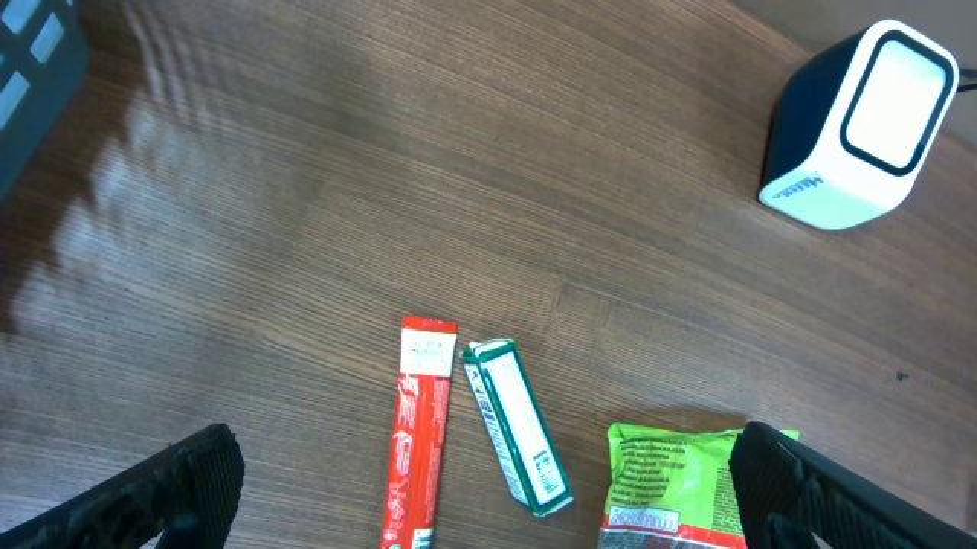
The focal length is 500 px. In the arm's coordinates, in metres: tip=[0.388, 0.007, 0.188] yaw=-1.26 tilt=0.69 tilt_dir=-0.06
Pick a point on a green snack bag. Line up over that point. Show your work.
Green snack bag: at (669, 508)
Going straight down, the gripper lands at: (387, 392)
Error right in the image ≈ 0.173 m
Error up in the image ≈ -0.071 m
Image right, in the arm's axes = (cos(yaw), sin(yaw)) = (cos(-1.26), sin(-1.26)) = (0.306, -0.952)
Image up, in the arm's axes = (-sin(yaw), cos(yaw)) = (0.952, 0.306)
Move = error right × image right + error up × image up = 0.173 × (0.306, -0.952) + (-0.071) × (0.952, 0.306) = (-0.015, -0.186) m
Goal = tip + move = (0.388, 0.007) + (-0.015, -0.186) = (0.373, -0.179) m
Distance to move = √((-0.015)² + (-0.186)²) = 0.187 m
Lined up before moving (within 0.02 m)? 0.187 ≥ 0.02, so no
